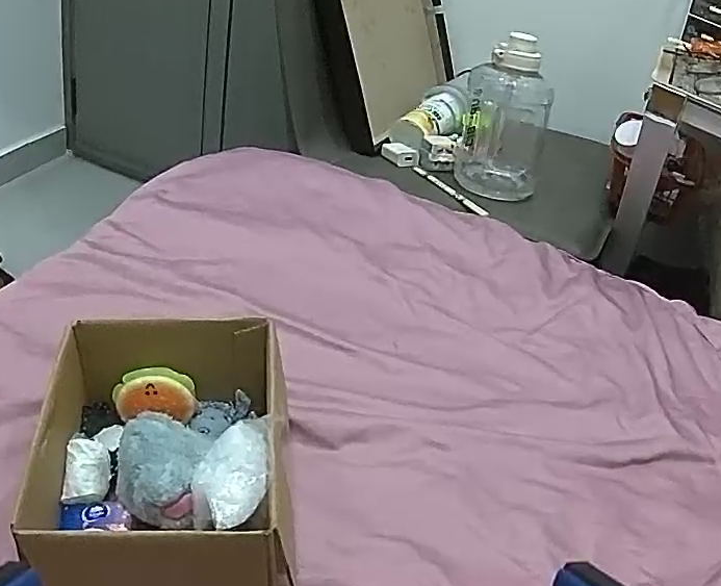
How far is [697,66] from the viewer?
34.41 inches

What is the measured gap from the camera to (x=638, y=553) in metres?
0.54

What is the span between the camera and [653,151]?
865 mm

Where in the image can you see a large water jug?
[501, 121]

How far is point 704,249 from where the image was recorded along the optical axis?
1273mm

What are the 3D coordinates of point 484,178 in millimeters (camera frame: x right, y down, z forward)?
(172, -160, 1062)

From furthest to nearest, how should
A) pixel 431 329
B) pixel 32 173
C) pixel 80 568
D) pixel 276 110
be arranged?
1. pixel 32 173
2. pixel 276 110
3. pixel 431 329
4. pixel 80 568

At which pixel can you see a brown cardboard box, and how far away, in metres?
[157,570], 0.412 metres

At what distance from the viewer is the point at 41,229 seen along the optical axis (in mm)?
1655

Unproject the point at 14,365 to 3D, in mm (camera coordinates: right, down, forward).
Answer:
(-299, 58, 623)

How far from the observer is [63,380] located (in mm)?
518

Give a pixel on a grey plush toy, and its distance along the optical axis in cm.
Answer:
[157, 470], 45.5 cm

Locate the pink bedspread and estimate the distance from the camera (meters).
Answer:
(515, 376), 0.698 meters

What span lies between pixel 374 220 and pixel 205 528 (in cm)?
51.2

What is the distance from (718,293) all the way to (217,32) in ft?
3.68

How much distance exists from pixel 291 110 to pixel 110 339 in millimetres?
591

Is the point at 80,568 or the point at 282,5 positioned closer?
the point at 80,568

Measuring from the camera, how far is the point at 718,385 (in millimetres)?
729

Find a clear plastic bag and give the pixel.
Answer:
[240, 476]

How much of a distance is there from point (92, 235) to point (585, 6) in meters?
0.90

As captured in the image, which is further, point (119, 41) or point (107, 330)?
point (119, 41)

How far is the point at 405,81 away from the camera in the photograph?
4.011ft
